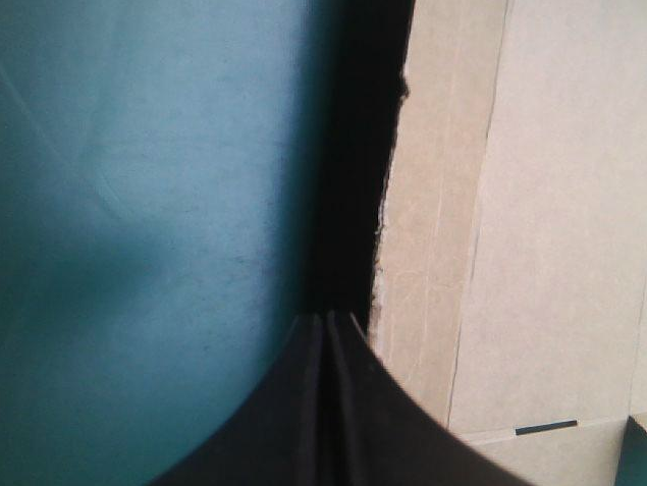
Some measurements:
the camera and the surface at 150,335 more than 3 inches apart? Return JSON.
Answer:
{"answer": true}
Say which is more distant from the camera: the surface at 271,107 or the surface at 320,368. Return JSON.
Answer:
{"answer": "surface at 271,107"}
quick q: the surface at 308,102 under 5 inches from the cam? Return JSON.
Answer:
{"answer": false}
Which is closest to the camera between the surface at 547,129 and the surface at 287,406? Return JSON.
Answer:
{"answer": "surface at 287,406"}
Camera distance of the surface at 589,362? (in inches) Return JSON.
Answer:
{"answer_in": 12.8}
Measure the straight-line distance from the surface at 547,129 to the surface at 287,406. (in inches) Return JSON.
Answer:
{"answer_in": 9.8}
